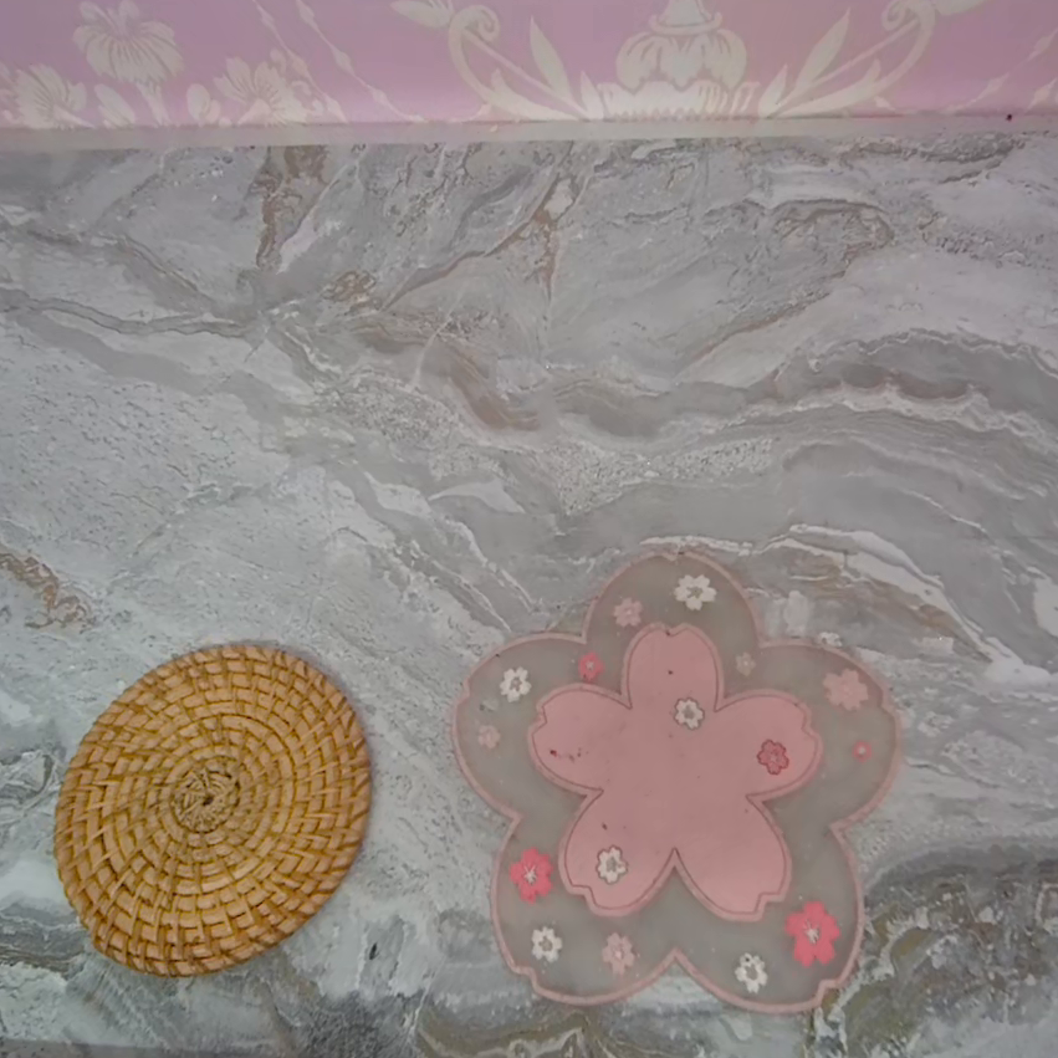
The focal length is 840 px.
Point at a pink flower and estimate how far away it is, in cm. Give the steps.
Location: (679, 783)
Edges: (537, 766), (812, 777)
Size in the image = sqrt((812 - 537)^2 + (777 - 766)^2) = 275 px
True size ≈ 9.4 cm
Distance from the camera = focal length * true size / size in the image = 840 * 9.4 / 275 = 28.7 cm
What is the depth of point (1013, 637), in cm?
30.4
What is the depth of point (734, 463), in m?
0.338
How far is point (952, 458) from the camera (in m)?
0.335
